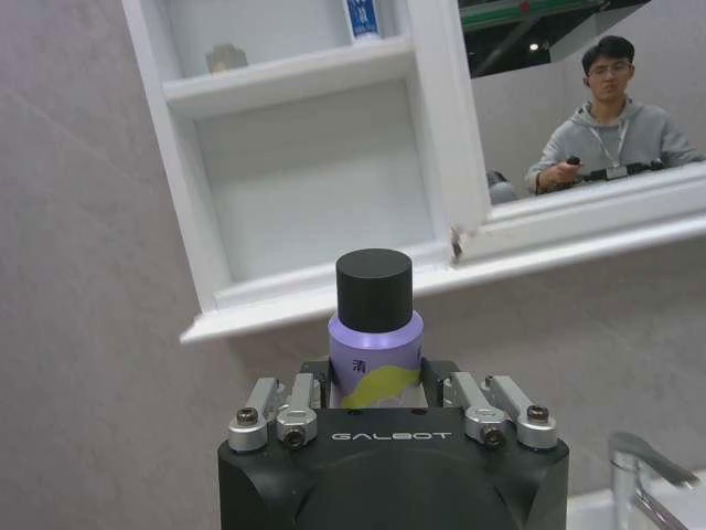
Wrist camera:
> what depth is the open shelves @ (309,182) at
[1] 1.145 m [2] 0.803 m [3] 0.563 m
[3] 0.563 m
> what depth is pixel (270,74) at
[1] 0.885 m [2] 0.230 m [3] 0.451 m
[3] 0.451 m
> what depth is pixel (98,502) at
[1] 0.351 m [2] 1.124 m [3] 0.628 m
[3] 0.628 m
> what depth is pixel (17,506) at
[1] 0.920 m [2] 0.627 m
[2] 0.627 m
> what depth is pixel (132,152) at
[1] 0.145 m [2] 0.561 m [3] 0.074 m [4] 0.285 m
[2] 0.561 m
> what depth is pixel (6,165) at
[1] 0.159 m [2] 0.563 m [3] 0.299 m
[2] 0.563 m
